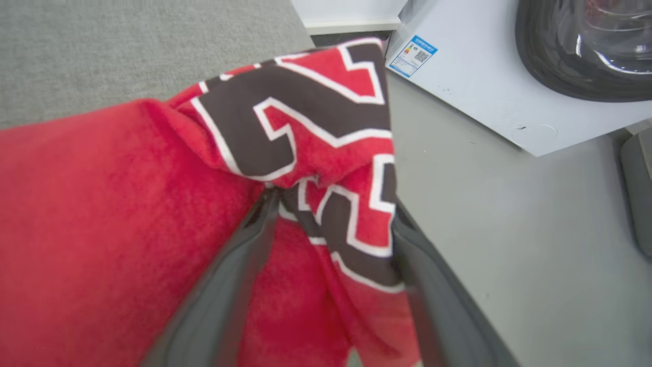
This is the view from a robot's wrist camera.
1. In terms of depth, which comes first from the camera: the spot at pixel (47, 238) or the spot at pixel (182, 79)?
the spot at pixel (47, 238)
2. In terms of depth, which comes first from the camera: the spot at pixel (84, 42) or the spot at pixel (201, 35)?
the spot at pixel (84, 42)
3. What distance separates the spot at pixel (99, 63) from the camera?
~10.7 centimetres
